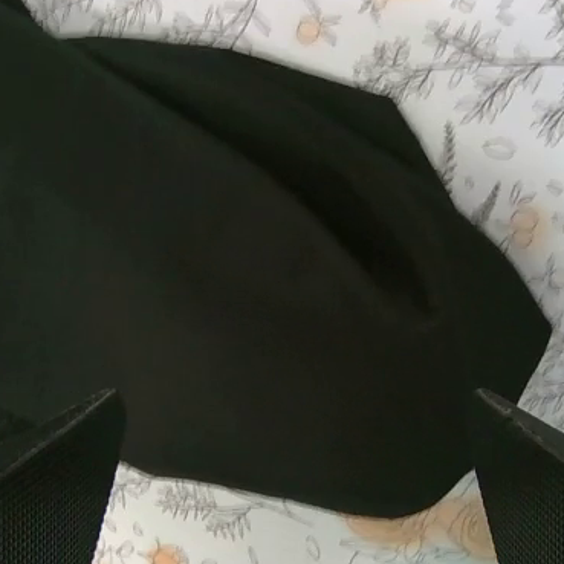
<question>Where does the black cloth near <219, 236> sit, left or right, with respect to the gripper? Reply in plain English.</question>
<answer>To reach the black cloth near <219, 236>, the hand has to go left.</answer>
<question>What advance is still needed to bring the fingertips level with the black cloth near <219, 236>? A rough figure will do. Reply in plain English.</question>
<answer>The along-axis distance from the fingertips to the black cloth near <219, 236> works out to 8 cm.</answer>
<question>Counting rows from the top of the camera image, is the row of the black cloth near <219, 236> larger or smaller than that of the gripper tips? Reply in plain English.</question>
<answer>The row number is smaller for the black cloth near <219, 236>.</answer>
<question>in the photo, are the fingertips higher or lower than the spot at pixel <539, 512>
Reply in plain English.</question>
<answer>The fingertips are higher in the photo.</answer>
